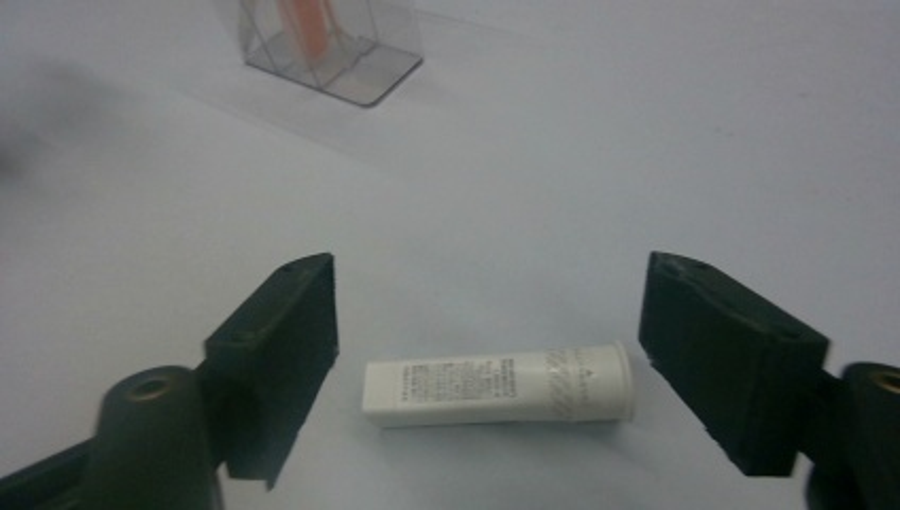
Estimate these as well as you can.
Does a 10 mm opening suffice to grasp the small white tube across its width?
no
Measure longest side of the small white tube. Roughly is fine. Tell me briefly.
The span of the small white tube along its longest direction is 87 mm.
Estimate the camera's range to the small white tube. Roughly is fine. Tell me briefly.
The estimated depth of the small white tube from the camera is 146 mm.
